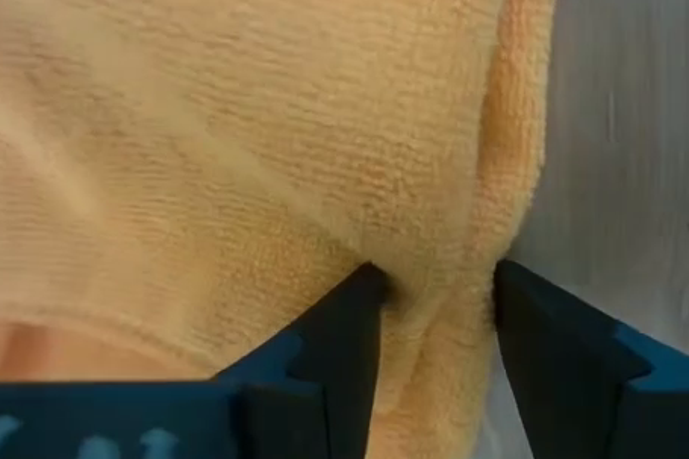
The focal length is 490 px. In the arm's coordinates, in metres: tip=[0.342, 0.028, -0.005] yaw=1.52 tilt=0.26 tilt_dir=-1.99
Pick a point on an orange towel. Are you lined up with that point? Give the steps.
Orange towel: at (433, 299)
Spot straight below the gripper: (434, 284)
Gap right in the image ~ 0.000 m
Gap up in the image ~ -0.002 m
Image right, in the arm's axes = (cos(yaw), sin(yaw)) = (cos(1.52), sin(1.52)) = (0.051, 0.999)
Image up, in the arm's axes = (-sin(yaw), cos(yaw)) = (-0.999, 0.051)
Move = gap right * image right + gap up * image up = 0.000 * (0.051, 0.999) + (-0.002) * (-0.999, 0.051) = (0.002, 0.000) m
Target = tip + move = (0.342, 0.028) + (0.002, 0.000) = (0.344, 0.028) m
Distance to move = sqrt(0.002**2 + 0.000**2) = 0.002 m
Lined up (within 0.02 m)? 0.002 < 0.02, so yes
